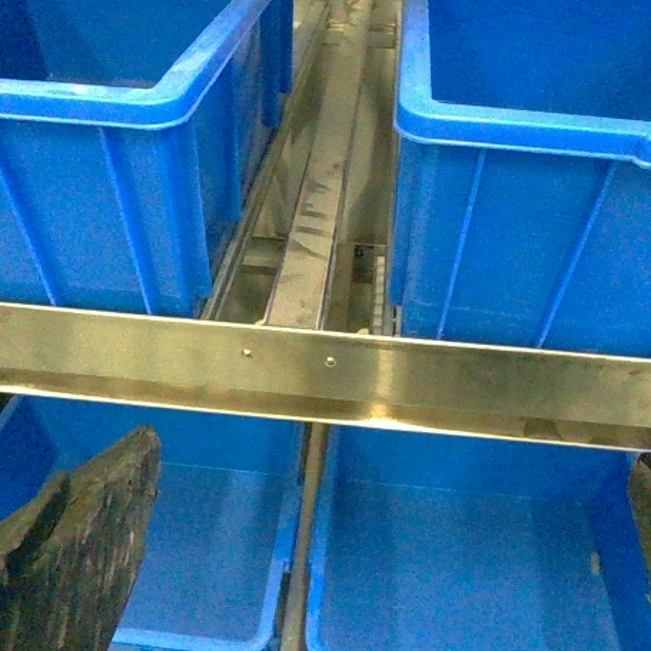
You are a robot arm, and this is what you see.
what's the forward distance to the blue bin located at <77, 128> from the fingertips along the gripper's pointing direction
22.8 centimetres
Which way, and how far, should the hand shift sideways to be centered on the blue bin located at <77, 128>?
14.4 centimetres to the left
